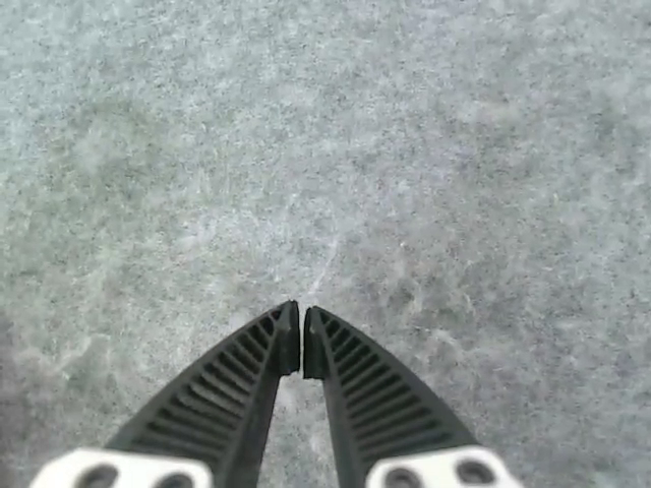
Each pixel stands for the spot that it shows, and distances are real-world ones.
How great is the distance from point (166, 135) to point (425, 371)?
0.516 feet

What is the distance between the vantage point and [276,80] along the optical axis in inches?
8.65

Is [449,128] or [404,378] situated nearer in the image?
[404,378]

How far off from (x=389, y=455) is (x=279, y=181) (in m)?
0.14

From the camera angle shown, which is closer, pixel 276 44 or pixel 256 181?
pixel 256 181

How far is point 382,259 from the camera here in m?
0.19

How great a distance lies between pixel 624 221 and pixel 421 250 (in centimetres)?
8.1

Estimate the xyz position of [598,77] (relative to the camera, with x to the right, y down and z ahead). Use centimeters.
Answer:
(11.6, -7.4, 20.4)

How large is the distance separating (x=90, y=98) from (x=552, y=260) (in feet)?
0.74

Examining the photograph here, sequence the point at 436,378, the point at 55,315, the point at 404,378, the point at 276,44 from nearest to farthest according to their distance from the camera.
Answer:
the point at 404,378
the point at 436,378
the point at 55,315
the point at 276,44

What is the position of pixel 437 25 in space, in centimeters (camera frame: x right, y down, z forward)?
(4.8, -10.4, 22.0)

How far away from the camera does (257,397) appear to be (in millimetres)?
96

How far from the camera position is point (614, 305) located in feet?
0.58

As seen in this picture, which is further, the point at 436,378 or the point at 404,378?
the point at 436,378

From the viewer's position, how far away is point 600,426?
16.5cm

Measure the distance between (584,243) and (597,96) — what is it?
69 millimetres

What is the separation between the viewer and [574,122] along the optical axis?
199 millimetres

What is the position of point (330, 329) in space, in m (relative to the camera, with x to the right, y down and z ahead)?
(-0.002, 0.022, 0.119)

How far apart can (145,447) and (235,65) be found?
192 millimetres

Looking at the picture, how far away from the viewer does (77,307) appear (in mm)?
197

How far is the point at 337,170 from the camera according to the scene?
0.20 meters

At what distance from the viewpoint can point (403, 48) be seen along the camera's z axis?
0.22 metres

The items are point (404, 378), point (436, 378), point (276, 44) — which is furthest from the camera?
point (276, 44)
